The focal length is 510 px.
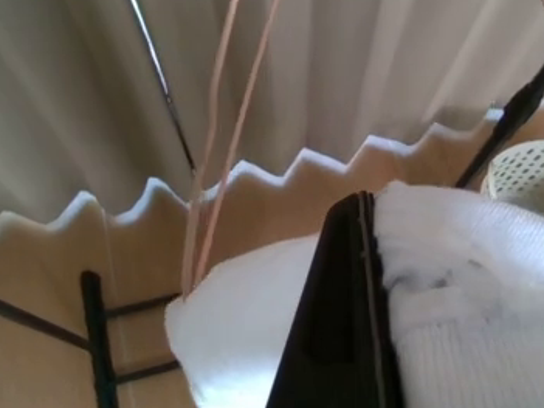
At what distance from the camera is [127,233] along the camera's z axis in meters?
1.41

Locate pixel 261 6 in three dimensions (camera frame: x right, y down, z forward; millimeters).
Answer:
(-15, -331, 879)

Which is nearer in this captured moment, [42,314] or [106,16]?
[106,16]

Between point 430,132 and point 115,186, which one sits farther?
point 430,132

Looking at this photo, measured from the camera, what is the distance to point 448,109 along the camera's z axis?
1417mm

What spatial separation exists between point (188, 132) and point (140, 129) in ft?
0.32

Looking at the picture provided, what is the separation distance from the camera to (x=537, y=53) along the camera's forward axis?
3.962 ft

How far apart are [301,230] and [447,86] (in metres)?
0.54

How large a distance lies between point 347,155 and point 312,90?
0.27 m

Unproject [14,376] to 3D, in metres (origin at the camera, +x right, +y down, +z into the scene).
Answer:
(-0.600, 0.407, 1.256)

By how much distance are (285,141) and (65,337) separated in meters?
0.67

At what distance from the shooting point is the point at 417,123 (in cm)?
138.3

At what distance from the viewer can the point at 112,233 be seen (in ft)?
4.62

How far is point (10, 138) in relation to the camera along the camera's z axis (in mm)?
1057

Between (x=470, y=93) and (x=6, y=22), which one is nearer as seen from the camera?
(x=6, y=22)

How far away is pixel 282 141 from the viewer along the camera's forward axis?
1309mm

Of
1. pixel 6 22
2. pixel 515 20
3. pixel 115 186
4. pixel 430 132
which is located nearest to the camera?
pixel 6 22

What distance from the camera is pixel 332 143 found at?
4.555 ft

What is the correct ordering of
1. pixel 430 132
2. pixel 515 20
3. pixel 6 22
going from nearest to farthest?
pixel 6 22
pixel 515 20
pixel 430 132

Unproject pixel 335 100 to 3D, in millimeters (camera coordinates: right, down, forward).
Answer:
(155, -248, 1216)

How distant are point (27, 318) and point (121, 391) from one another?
1.402 feet

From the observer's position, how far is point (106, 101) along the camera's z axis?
1.06 meters

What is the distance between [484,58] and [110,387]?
1198 millimetres
